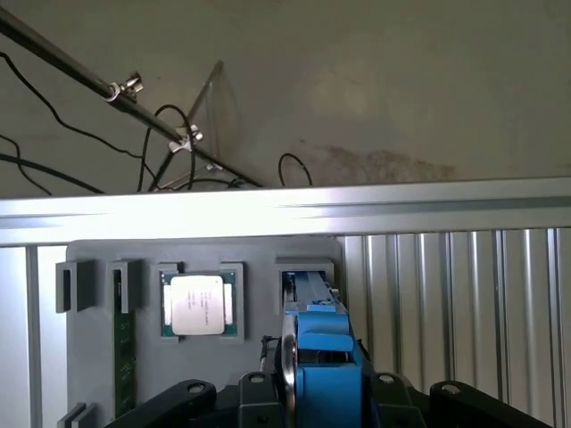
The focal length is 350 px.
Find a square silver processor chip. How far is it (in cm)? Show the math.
Pixel: (197, 314)
Edge pixels: (199, 275), (199, 334)
Span in pixels = 334 - 275 = 59 px
Physical span ~ 4.2 cm
Depth = focal length * physical span / span in pixels = 350 * 4.2 / 59 = 24.9 cm
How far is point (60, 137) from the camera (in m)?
1.14
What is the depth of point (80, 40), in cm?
115.5
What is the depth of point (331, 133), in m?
1.12
